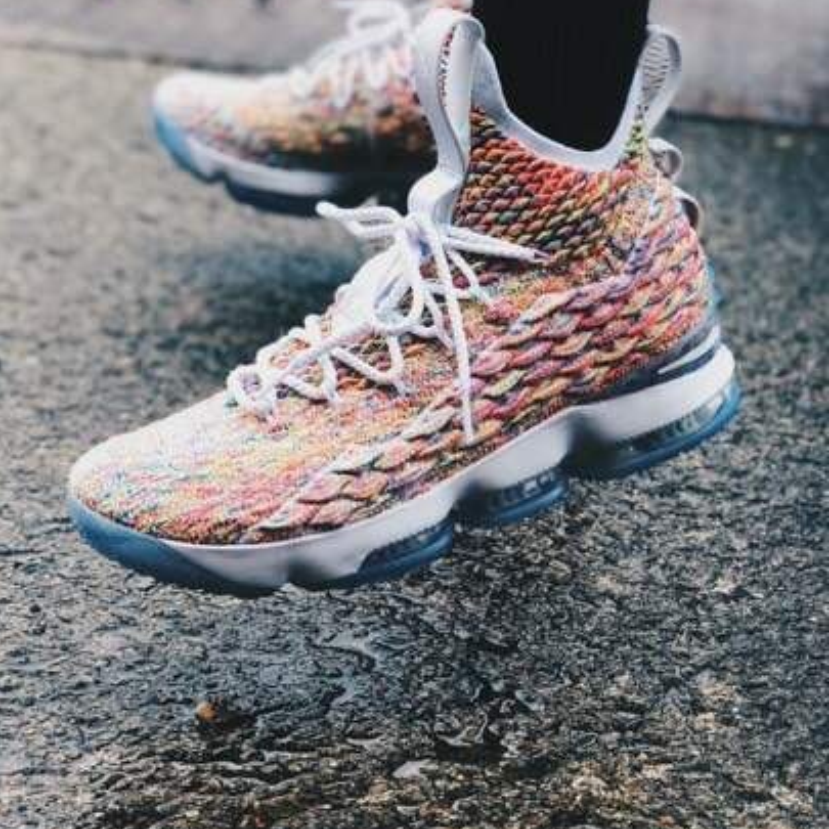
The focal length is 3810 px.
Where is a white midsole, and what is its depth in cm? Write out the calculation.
Location: (467, 482)
Edges: (226, 580), (733, 371)
Size in the image = sqrt((733 - 226)^2 + (580 - 371)^2) = 548 px
True size: about 24.3 cm
Depth = focal length * true size / size in the image = 3810 * 24.3 / 548 = 168.9 cm
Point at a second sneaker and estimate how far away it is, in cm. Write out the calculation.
Location: (318, 105)
Edges: (203, 179), (469, 3)
Size in the image = sqrt((469 - 203)^2 + (179 - 3)^2) = 319 px
True size: about 17.3 cm
Depth = focal length * true size / size in the image = 3810 * 17.3 / 319 = 206.6 cm
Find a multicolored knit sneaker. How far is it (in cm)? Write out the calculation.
Location: (445, 361)
Edges: (144, 570), (672, 189)
Size in the image = sqrt((672 - 144)^2 + (570 - 189)^2) = 651 px
True size: about 28.8 cm
Depth = focal length * true size / size in the image = 3810 * 28.8 / 651 = 168.6 cm
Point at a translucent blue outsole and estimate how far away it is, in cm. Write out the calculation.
Location: (439, 535)
Edges: (113, 559), (727, 424)
Size in the image = sqrt((727 - 113)^2 + (559 - 424)^2) = 629 px
True size: about 28.0 cm
Depth = focal length * true size / size in the image = 3810 * 28.0 / 629 = 169.6 cm
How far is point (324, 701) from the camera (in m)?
1.645
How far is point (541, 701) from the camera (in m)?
1.651
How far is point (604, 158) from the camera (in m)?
1.714
